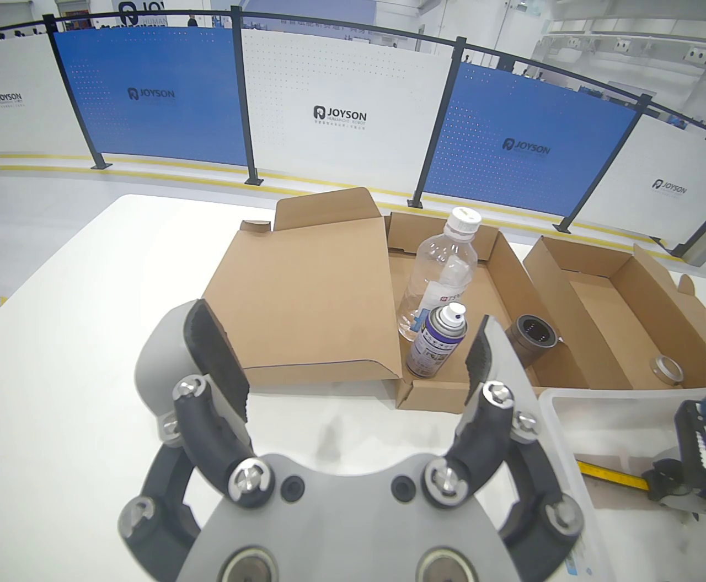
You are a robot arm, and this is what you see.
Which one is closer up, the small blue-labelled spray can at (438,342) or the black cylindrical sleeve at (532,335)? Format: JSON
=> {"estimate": "small blue-labelled spray can"}
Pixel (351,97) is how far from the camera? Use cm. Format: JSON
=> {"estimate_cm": 185.0}
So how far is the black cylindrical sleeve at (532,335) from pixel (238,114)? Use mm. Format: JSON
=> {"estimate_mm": 2472}
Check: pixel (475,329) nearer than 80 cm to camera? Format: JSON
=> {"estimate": true}
